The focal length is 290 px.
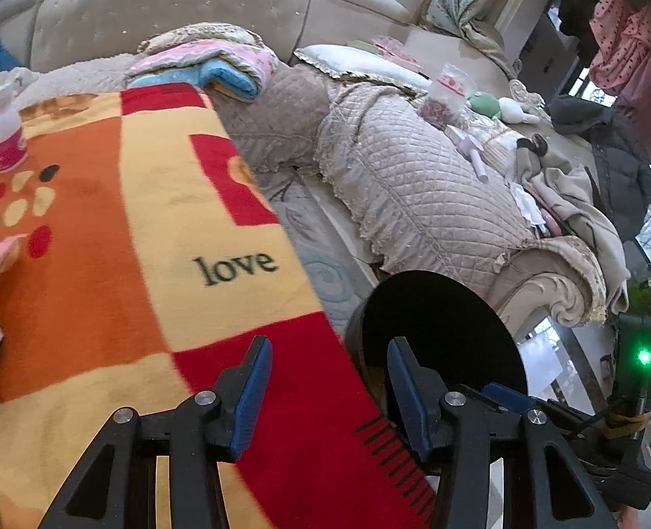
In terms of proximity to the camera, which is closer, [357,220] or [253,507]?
[253,507]

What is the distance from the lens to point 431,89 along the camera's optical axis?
0.943 metres

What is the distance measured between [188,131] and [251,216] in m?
0.165

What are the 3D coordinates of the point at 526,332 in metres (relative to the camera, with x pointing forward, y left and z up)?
(0.645, -0.561, -0.184)

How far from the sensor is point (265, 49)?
0.824 metres

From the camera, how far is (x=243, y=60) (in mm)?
697

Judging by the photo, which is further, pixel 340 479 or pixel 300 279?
pixel 300 279

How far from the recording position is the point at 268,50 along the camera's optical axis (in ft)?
2.780

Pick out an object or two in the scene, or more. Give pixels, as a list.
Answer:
- pink label (11, 154)

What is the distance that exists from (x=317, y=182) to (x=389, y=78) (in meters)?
0.636

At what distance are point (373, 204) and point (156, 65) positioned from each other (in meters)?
0.843

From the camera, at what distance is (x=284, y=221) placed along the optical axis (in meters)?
0.971

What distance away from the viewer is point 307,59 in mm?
1218

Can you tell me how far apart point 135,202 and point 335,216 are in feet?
2.956

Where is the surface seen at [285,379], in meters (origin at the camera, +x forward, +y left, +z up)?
(0.154, 0.023, -0.065)

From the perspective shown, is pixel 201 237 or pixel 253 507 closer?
pixel 253 507

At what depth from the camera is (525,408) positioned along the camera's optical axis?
17.1 centimetres

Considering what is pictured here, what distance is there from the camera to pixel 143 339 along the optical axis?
13.6 centimetres
